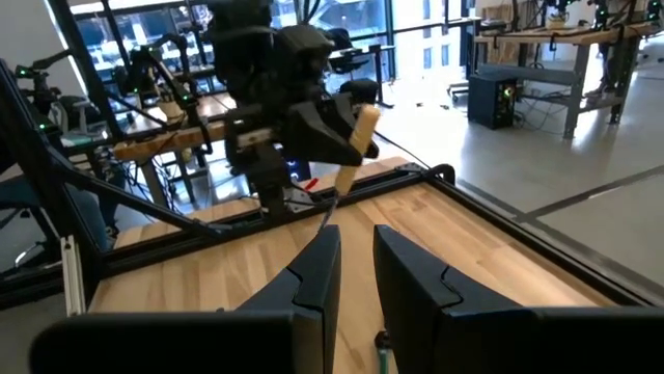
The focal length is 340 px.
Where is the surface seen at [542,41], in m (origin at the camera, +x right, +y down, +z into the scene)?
(1.816, -1.220, 2.867)

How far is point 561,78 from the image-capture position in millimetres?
2913

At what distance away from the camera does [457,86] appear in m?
4.353

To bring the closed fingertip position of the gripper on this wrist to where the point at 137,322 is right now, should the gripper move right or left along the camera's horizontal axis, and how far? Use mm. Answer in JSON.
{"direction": "left", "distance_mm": 31}

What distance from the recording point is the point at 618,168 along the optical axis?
2.382 metres

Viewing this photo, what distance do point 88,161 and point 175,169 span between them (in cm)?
138.9

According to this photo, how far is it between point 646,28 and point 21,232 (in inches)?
207.37

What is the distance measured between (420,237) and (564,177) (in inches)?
91.01

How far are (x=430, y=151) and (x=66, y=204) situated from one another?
2.920m

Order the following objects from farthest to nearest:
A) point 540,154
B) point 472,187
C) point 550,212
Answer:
point 540,154, point 472,187, point 550,212

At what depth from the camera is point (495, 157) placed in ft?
9.281

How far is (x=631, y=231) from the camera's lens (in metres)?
1.788

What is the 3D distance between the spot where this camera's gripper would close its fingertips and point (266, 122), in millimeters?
236

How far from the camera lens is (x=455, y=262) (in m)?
0.556

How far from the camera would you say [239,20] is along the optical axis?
0.329m

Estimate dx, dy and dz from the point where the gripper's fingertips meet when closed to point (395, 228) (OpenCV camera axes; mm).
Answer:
(119, 68, 558)

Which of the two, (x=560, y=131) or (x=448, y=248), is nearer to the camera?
(x=448, y=248)

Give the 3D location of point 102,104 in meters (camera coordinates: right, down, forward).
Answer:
(-1.034, -0.360, 1.521)

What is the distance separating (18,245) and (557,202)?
3712 mm

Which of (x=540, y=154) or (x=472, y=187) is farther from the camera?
(x=540, y=154)

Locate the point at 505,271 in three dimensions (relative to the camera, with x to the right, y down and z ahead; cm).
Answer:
(27.3, 13.6, 52.2)

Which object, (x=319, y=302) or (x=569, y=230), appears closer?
(x=319, y=302)

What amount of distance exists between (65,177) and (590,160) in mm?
3140

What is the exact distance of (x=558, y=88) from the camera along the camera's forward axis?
3.157 metres

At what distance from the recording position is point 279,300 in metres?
0.062

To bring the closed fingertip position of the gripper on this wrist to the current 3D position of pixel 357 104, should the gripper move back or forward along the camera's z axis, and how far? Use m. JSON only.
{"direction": "forward", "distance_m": 0.273}

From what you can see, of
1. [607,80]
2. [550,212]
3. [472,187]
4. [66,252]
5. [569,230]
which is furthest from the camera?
[607,80]
